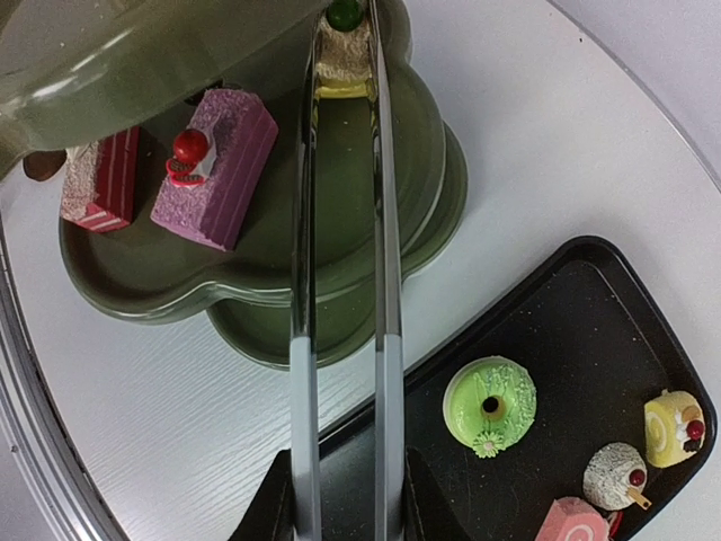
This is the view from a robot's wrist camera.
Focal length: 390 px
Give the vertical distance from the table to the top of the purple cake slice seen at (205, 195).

0.180 m

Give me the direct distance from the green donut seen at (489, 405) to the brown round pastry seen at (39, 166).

0.571 m

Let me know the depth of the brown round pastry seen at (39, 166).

0.378 m

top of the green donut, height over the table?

0.035 m

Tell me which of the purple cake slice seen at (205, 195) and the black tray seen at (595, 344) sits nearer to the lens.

the purple cake slice

